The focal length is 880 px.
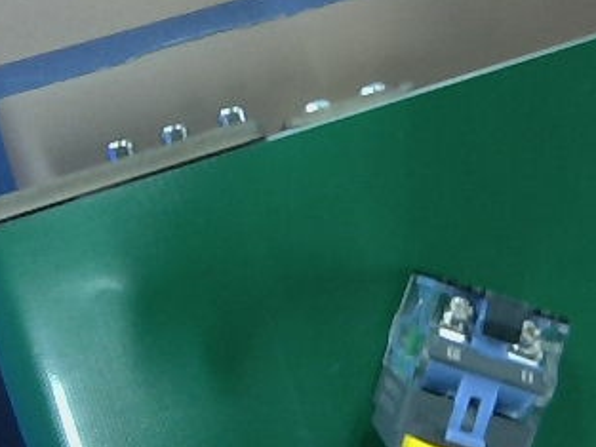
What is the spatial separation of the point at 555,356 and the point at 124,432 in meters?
0.102

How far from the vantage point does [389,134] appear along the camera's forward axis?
213 mm

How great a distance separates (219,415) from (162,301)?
3.1cm

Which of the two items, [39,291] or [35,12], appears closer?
[39,291]

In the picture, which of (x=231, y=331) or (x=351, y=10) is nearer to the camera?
(x=231, y=331)

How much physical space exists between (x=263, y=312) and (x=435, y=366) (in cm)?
4.4

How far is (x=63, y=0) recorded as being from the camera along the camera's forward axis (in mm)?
279

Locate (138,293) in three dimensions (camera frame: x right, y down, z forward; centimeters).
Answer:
(-3.8, 1.7, 21.1)

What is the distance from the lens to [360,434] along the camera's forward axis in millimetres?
214

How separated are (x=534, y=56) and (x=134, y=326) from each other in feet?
0.384

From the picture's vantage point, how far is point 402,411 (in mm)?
196

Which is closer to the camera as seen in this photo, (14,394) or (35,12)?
(14,394)

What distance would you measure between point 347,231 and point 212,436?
0.059 metres

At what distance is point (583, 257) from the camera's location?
8.52 inches

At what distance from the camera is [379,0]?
0.936 feet

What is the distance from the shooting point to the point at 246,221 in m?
0.212

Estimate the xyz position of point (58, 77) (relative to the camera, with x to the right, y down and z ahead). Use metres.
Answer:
(-0.076, -0.046, 0.280)

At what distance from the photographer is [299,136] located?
0.694 feet

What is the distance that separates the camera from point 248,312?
212 millimetres

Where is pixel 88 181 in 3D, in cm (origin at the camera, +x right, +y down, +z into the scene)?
(-4.9, -1.0, 20.9)
